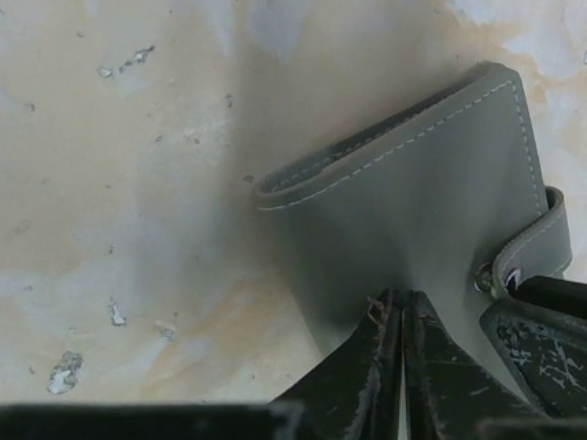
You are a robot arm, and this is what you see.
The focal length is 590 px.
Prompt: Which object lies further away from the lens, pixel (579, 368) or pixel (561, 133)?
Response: Pixel (561, 133).

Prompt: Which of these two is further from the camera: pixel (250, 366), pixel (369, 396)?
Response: Pixel (250, 366).

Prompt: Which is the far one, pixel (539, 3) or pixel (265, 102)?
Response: Pixel (539, 3).

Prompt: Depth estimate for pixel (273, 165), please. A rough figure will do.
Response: 140 mm.

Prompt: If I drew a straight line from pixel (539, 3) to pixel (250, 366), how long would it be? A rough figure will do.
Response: 130 mm.

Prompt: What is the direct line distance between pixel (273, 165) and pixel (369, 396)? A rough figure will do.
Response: 70 mm.

